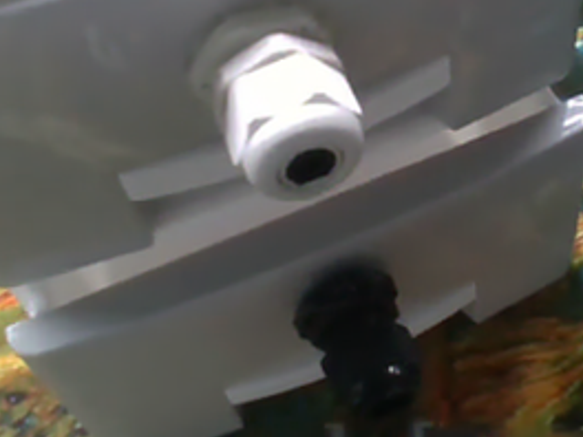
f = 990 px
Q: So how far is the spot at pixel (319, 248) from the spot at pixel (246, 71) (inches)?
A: 3 in
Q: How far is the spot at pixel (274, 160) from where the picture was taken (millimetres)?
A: 197 mm
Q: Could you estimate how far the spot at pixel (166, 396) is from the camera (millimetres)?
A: 304 mm
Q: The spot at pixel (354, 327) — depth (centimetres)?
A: 27 cm
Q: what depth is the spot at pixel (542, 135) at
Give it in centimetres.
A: 28 cm
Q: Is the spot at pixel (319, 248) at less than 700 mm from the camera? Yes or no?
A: yes
